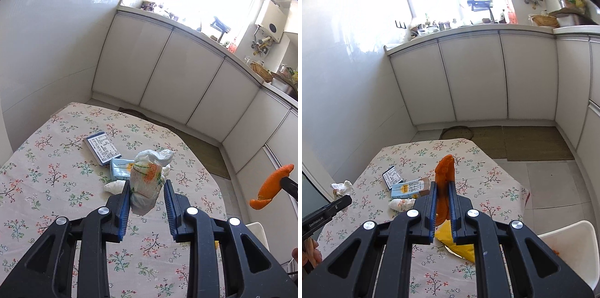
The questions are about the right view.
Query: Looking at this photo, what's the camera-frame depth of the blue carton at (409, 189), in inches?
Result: 15.0 inches
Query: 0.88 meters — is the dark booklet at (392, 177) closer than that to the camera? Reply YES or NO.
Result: YES
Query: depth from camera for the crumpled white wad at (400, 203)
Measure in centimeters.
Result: 34.5 centimeters
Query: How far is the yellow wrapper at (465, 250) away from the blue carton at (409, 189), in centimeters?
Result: 23.0 centimeters
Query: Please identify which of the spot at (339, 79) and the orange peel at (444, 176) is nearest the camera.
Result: The orange peel at (444, 176)
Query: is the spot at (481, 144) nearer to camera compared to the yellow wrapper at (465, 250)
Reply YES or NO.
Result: NO
